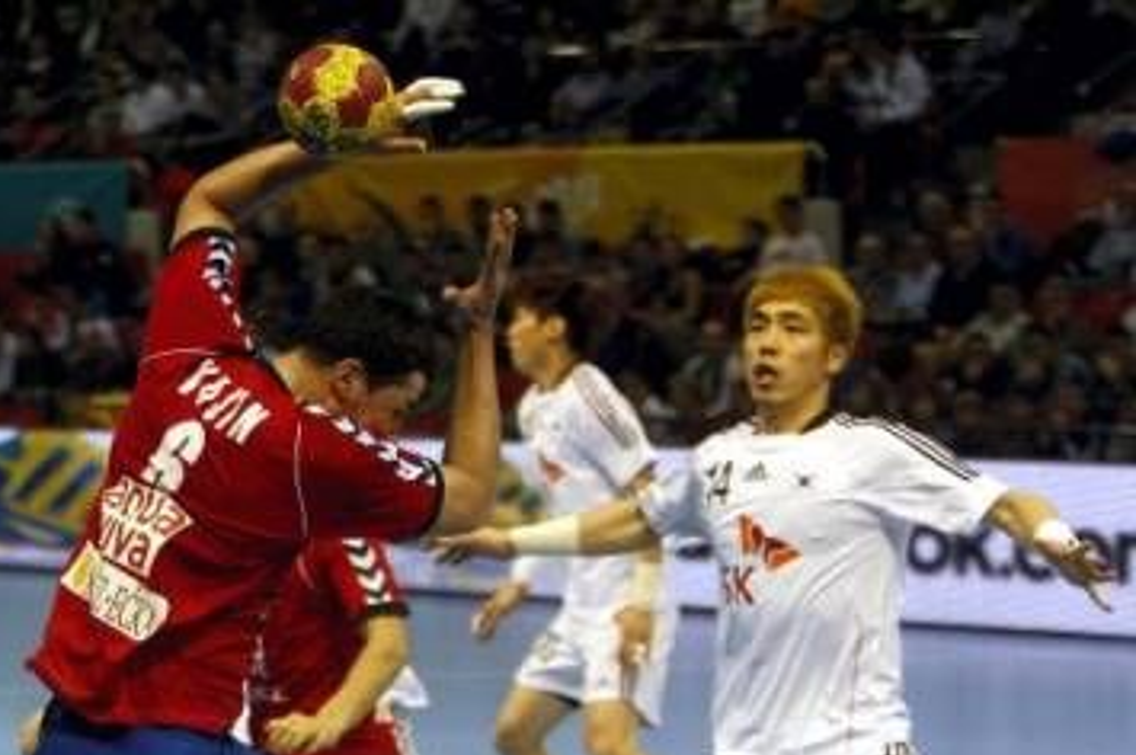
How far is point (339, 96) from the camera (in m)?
12.426
